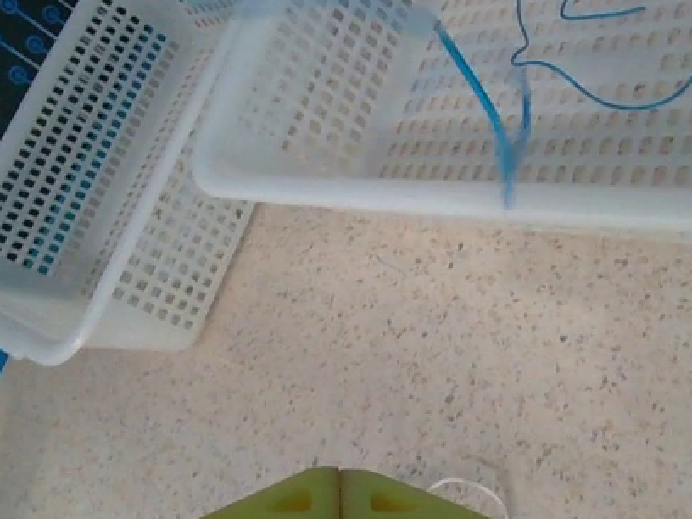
Input: So how far away from us is the white basket @ [331, 97] in this picture? No need to be exact. Reply in plain English.
Output: The camera sees the white basket @ [331, 97] at a depth of 40cm.
Input: i need the depth for the tabletop @ [638, 404]
No need to be exact. Reply in plain English.
Output: The tabletop @ [638, 404] appears at a camera distance of 28cm.
Input: The point at [287, 465] and the point at [44, 211]: which of them is farther from the lens? Reply in plain English.
Output: Of the point at [287, 465] and the point at [44, 211], the camera is farther from the point at [44, 211].
Input: Camera-to-point at [284, 233] range? No need to be exact. Reply in plain English.
Output: In camera coordinates, the point at [284, 233] has a depth of 45cm.
Input: The point at [475, 263] — depth? No need to be exact. Reply in plain English.
Output: From the lens, the point at [475, 263] is about 35cm away.
